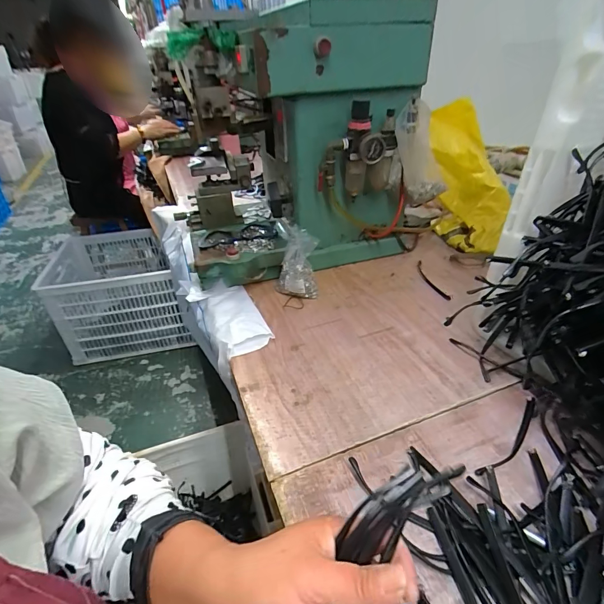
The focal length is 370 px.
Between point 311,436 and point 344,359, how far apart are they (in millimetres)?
130

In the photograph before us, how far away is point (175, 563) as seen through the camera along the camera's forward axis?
9.36 inches

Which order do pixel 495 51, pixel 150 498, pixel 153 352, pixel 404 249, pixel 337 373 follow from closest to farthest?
1. pixel 150 498
2. pixel 337 373
3. pixel 404 249
4. pixel 495 51
5. pixel 153 352

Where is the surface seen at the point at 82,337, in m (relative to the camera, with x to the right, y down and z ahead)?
(-0.934, 0.149, 1.565)

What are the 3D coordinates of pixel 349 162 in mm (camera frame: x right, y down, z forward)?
(79, -230, 607)

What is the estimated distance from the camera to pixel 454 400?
45.8 cm

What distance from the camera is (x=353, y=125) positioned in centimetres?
59.1

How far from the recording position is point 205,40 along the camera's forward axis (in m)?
0.599

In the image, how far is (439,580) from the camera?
12.04 inches

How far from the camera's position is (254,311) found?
62.0 cm

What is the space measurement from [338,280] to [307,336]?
0.173 metres

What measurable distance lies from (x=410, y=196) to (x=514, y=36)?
0.776 m

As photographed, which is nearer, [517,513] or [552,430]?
[517,513]

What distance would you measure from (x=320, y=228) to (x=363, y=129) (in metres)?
0.186

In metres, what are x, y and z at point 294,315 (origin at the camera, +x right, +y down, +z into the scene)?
(-0.012, 0.022, 0.619)

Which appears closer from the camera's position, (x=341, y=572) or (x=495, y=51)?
(x=341, y=572)

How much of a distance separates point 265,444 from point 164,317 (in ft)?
4.244

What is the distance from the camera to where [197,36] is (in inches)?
23.45

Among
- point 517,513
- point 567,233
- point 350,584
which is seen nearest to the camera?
point 350,584

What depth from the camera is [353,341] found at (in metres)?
0.548

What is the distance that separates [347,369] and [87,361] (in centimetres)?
152.6

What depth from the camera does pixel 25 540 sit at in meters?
0.213

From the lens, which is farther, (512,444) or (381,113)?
(381,113)
